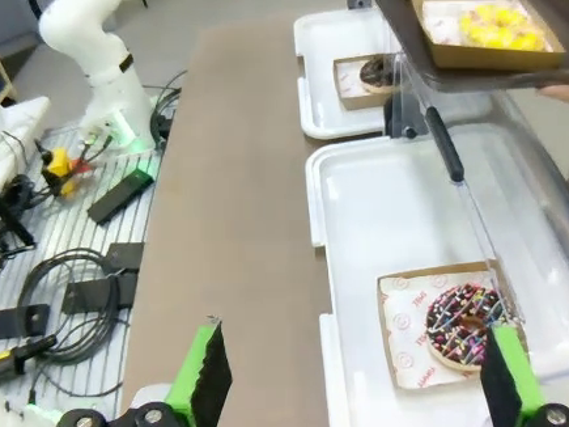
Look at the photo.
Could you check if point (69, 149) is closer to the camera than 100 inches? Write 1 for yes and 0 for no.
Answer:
1
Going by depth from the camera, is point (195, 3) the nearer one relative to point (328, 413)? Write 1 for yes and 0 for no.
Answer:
0
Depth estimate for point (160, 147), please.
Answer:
41.5 inches.
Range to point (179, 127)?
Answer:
33.1 inches.
